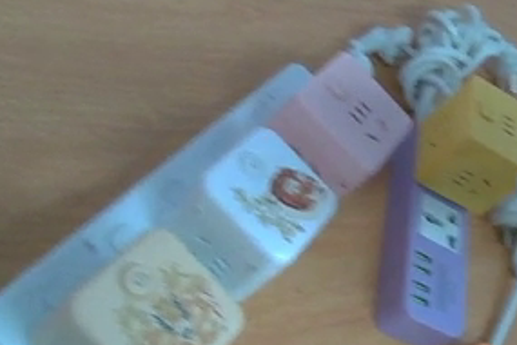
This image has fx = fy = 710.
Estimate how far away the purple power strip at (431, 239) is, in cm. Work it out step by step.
True size: about 5.8 cm
Endpoints: (383, 237), (467, 241)
Size in the image = sqrt((467 - 383)^2 + (241 - 237)^2) = 84 px
Distance from the camera = focal length * true size / size in the image = 710 * 5.8 / 84 = 49.0 cm
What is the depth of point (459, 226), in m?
0.488
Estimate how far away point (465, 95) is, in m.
0.465
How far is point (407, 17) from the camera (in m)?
0.617
